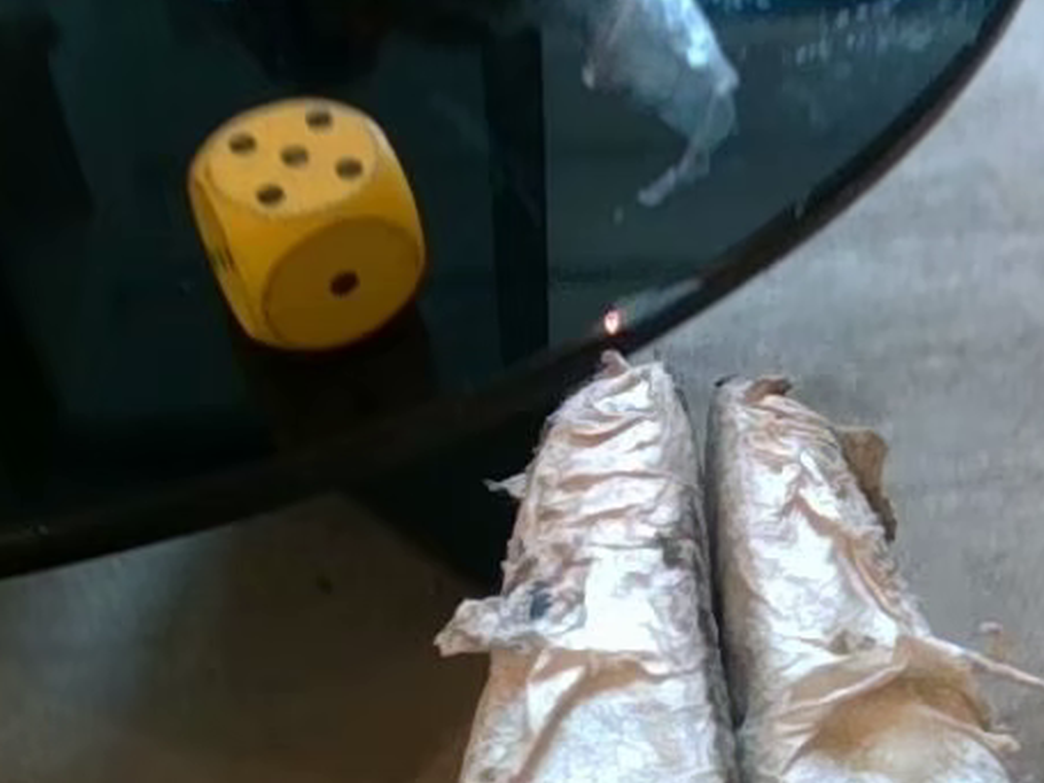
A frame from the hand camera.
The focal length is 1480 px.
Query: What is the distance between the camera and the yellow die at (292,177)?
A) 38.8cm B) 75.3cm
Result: A)
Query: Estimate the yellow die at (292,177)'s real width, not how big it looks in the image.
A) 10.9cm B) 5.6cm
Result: B)
